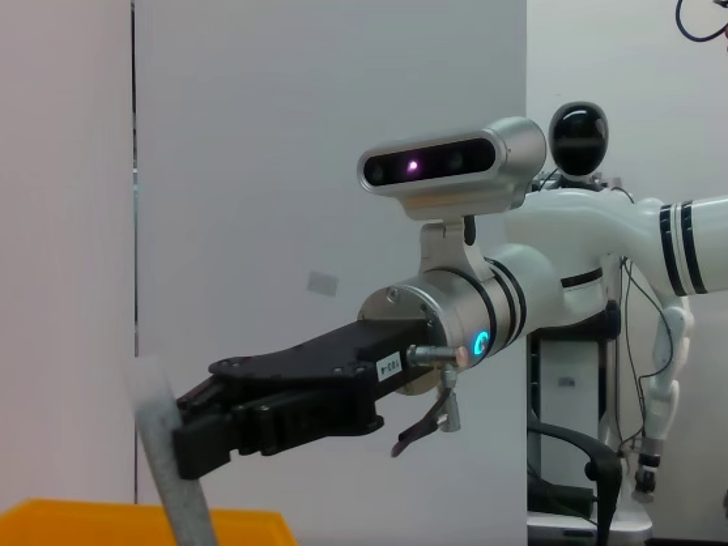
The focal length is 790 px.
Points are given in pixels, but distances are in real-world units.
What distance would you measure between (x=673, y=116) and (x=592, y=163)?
28.06 inches

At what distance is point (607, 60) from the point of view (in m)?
2.731

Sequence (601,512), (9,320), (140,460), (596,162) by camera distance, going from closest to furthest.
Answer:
(9,320) < (140,460) < (601,512) < (596,162)

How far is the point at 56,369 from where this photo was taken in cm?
71.0

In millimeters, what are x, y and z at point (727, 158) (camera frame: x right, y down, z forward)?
(1219, -385, 2710)

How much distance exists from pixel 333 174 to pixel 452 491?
344 millimetres

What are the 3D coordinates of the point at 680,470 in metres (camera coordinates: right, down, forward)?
(1.107, 0.695, 2.833)

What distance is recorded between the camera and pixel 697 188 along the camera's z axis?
8.979ft

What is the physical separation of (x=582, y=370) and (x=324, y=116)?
1.938 meters

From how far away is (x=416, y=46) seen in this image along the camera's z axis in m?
0.799

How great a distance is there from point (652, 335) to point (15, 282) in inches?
97.68

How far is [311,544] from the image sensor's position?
822mm

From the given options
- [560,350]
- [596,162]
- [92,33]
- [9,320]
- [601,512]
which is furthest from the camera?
[560,350]

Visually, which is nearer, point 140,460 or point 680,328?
point 140,460

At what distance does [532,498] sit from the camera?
8.204 feet

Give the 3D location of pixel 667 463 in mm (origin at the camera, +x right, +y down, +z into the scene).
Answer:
(1064, 669, 2840)

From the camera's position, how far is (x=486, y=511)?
2.637 ft

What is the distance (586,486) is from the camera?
101.45 inches

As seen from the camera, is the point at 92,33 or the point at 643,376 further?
the point at 643,376

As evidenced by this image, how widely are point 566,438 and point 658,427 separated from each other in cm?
97.6

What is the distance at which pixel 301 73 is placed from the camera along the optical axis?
0.813m

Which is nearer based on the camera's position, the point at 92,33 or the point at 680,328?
the point at 92,33

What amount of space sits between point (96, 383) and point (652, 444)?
200.1cm
